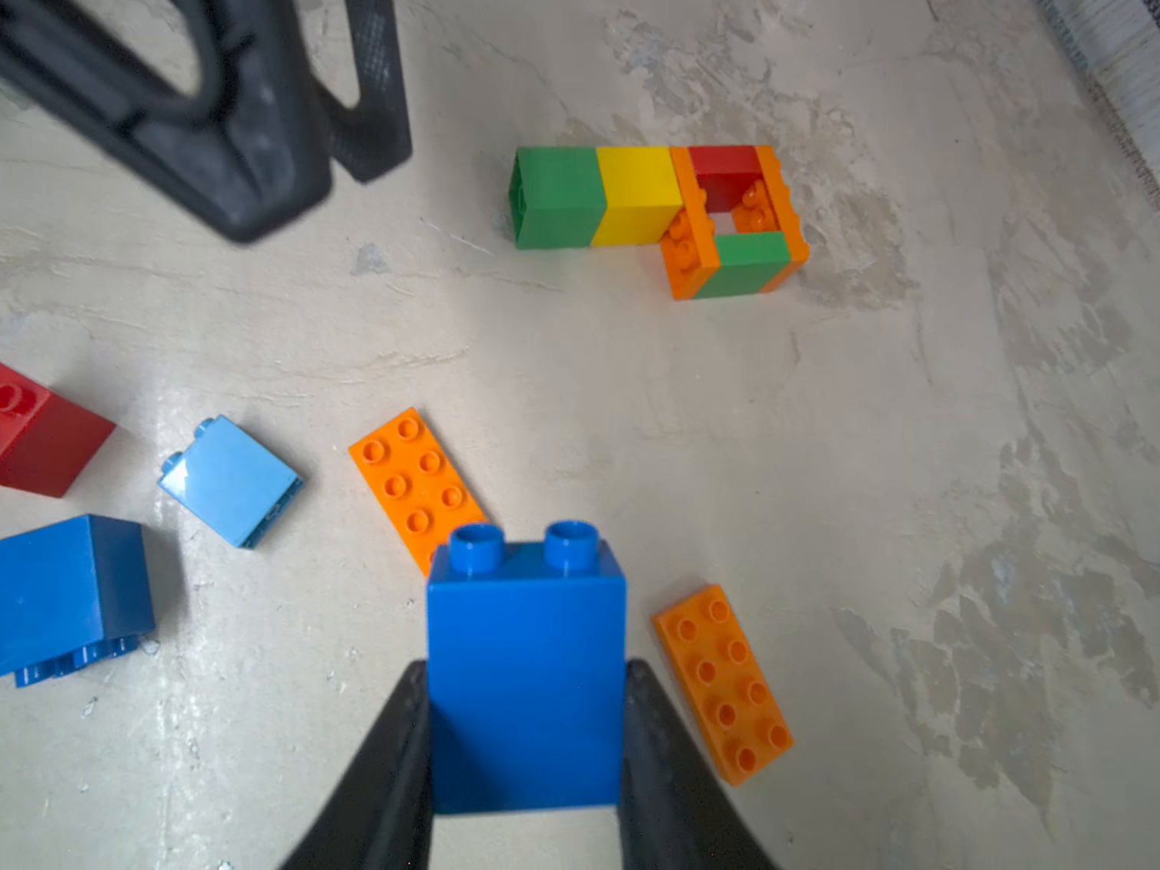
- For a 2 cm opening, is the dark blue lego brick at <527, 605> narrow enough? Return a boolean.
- false
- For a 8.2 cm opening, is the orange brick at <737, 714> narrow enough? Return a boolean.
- true
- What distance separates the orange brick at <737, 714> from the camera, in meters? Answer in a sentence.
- The orange brick at <737, 714> appears at a camera distance of 0.208 m.
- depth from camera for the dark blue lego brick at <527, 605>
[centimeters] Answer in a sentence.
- From where the picture was taken, the dark blue lego brick at <527, 605> is about 8.8 cm away.
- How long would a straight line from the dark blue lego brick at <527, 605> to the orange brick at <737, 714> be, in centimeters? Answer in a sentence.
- From the dark blue lego brick at <527, 605> to the orange brick at <737, 714> it is 17.0 cm.
